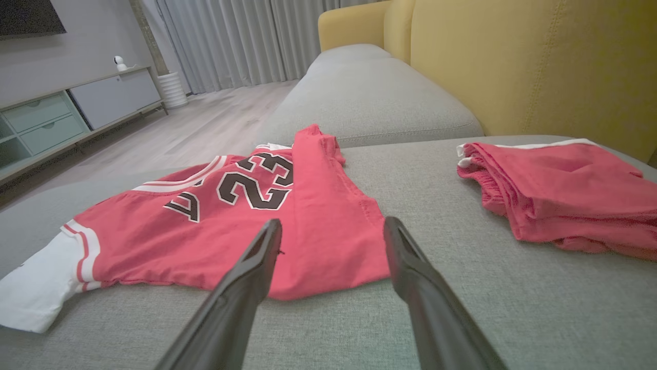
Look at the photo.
(1) camera to the spot at pixel (458, 277) distance pls
Give it in metres. Digits only.
Solution: 0.182
(2) If you measured straight from the spot at pixel (216, 37) to the spot at pixel (476, 171) with a ruler, what would you get (metres)? Digits only.
Solution: 4.029
(3) Which one is closer up, the spot at pixel (216, 37) or the spot at pixel (207, 237)?
Solution: spot at pixel (207, 237)
(4) I want to know how far the spot at pixel (476, 171) is from the camera. Give it in metres. Digits only.
Solution: 0.265
(5) What's the distance from my viewpoint to the spot at pixel (434, 91) (metres)? Digits only.
Solution: 0.695
(6) Distance of the spot at pixel (207, 237) relative to the spot at pixel (434, 91) (metres)? Digits only.
Solution: 0.702
(7) Between the spot at pixel (423, 277) and the spot at pixel (316, 17), which is nearer the lens?
Solution: spot at pixel (423, 277)
